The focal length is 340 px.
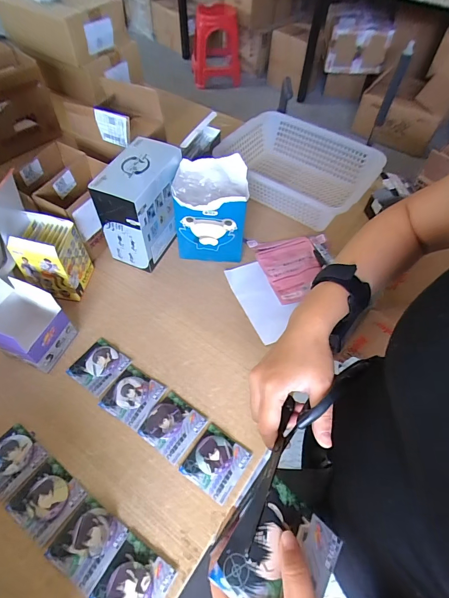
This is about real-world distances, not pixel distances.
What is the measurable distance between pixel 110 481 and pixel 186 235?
45.2 cm

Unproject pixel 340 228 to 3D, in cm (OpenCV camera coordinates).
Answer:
(29.1, -17.9, 86.4)

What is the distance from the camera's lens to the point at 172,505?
49.5 cm

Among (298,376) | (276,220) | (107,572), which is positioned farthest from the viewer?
(276,220)

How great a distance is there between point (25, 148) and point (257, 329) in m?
0.888

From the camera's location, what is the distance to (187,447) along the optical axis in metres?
0.534

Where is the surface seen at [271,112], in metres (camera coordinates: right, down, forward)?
(0.127, -0.501, 0.918)

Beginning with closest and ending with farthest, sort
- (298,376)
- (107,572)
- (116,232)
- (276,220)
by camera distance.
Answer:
1. (298,376)
2. (107,572)
3. (116,232)
4. (276,220)

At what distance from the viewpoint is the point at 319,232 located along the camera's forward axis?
2.647ft

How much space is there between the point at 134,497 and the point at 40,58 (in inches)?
50.65

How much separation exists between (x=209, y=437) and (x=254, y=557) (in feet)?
0.996

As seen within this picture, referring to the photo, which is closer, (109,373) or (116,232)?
(109,373)

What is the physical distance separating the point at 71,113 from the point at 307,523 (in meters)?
0.856

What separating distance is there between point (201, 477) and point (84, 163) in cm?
66.6

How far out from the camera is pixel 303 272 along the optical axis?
728mm

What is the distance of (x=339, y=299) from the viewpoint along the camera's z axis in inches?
13.66

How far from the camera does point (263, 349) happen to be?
638mm

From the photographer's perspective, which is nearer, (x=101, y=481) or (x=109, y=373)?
(x=101, y=481)

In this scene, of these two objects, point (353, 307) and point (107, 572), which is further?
point (107, 572)

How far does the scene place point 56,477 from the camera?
50.2cm

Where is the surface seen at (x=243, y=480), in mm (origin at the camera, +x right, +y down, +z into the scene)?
(29, 273, 512)

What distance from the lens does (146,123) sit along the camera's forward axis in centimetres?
85.8

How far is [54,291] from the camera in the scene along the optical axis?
0.659 meters
